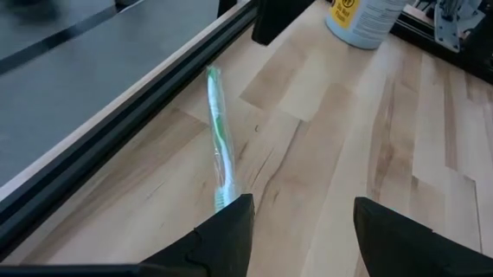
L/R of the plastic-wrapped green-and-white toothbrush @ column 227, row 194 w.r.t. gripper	Left
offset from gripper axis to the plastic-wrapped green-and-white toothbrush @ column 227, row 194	Left: 2.1 inches, then down: 2.0 inches
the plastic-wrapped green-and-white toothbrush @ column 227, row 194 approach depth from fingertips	4.4 inches
